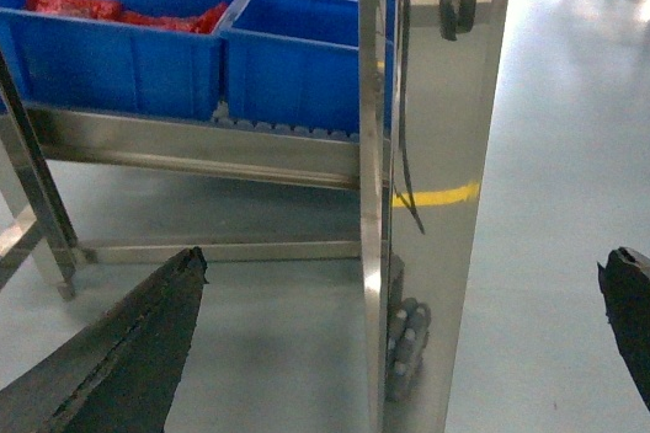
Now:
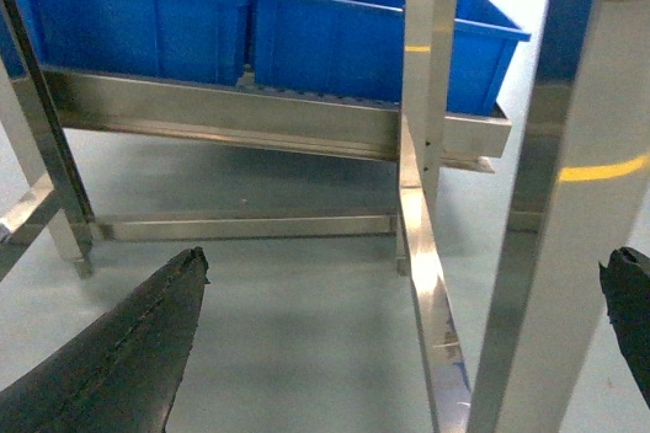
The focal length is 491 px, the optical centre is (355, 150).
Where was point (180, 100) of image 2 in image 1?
[157, 134]
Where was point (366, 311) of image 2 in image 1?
[332, 334]
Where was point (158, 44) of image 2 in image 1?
[136, 82]
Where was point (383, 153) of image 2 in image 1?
[351, 182]
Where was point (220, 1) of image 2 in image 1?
[194, 43]
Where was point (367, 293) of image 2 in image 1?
[334, 316]
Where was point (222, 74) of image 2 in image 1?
[197, 108]
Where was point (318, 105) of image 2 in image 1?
[287, 139]
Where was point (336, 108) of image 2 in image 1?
[305, 142]
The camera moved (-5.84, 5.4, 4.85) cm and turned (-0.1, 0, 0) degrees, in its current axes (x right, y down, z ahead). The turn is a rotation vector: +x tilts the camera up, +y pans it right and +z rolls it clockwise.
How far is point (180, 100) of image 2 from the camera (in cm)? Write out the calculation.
Same point in image 1: (157, 134)
Lens distortion: small
Corrected for the turn = (157, 134) rotated by (0.1, 0, 0) degrees = (157, 133)
Shift in y = 133 − 100 = 33 px
Pixels from centre = 133 − 150 = -17 px
Depth = (focal length × move down − pixels from centre × move ahead) / shift = (491 × 5.4 − (-17) × 4.85) / 33 = (2651.4 − (-82.45)) / 33 = 2733.85 / 33 = 82.8 cm
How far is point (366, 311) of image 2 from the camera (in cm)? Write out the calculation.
Same point in image 1: (332, 334)
Lens distortion: small
Corrected for the turn = (332, 334) rotated by (0.1, 0, 0) degrees = (332, 333)
Shift in x = 332 − 366 = -34 px
Pixels from centre = 332 − 355 = -23 px
Depth = (focal length × move right − pixels from centre × move ahead) / shift = (491 × (-5.84) − (-23) × 4.85) / (-34) = (-2867.44 − (-111.55)) / (-34) = -2755.89 / (-34) = 81.1 cm
